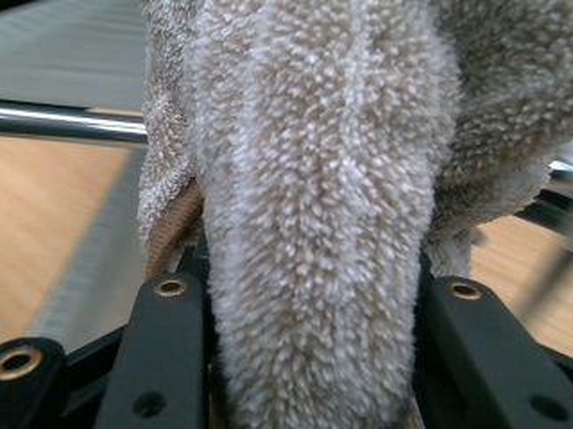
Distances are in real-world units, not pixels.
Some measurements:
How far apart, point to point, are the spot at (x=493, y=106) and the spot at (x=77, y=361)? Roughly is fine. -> Approximately 0.09 m.
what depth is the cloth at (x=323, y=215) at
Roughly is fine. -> Approximately 0.06 m.
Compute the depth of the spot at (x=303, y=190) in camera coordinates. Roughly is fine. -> Approximately 0.06 m.
